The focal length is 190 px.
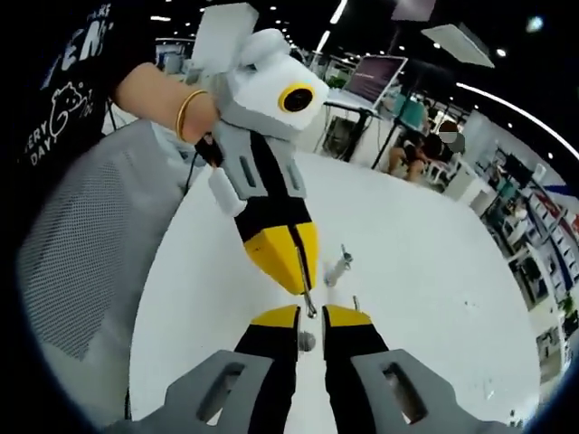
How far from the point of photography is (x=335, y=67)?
10.862ft

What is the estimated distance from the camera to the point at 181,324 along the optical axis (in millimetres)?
166

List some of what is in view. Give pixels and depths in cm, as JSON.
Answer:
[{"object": "bare grey metal pin", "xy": [308, 341], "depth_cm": 13.9}]

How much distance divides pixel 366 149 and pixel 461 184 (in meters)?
2.077

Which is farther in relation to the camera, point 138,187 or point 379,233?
point 379,233

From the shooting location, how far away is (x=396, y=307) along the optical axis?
25.0cm

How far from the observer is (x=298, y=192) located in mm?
150

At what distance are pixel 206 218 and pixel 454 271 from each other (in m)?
0.541

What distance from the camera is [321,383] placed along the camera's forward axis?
15.7 centimetres

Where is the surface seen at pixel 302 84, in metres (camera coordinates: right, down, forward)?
(0.001, -0.094, 0.108)

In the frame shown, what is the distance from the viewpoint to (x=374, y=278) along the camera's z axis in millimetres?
284

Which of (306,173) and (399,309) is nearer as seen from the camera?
(399,309)

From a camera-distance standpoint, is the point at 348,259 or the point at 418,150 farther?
the point at 418,150

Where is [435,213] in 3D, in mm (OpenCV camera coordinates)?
(436, -22, 514)

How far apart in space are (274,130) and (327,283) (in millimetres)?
207

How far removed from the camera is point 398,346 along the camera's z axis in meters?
0.203

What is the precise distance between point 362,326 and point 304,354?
5.90 inches

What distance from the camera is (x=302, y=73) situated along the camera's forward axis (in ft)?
0.338
